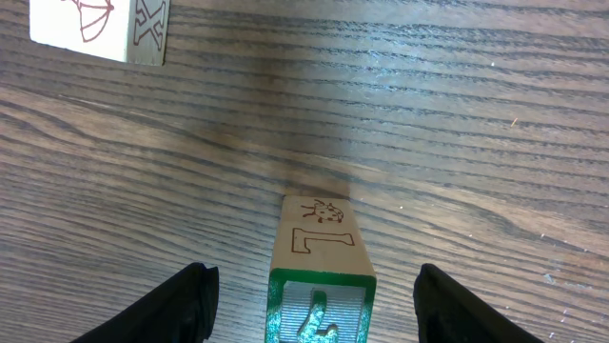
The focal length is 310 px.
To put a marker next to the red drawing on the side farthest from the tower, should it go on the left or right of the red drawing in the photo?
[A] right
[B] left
B

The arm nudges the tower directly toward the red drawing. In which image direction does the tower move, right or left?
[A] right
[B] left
B

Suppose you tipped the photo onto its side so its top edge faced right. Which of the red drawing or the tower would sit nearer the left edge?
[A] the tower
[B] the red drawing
A

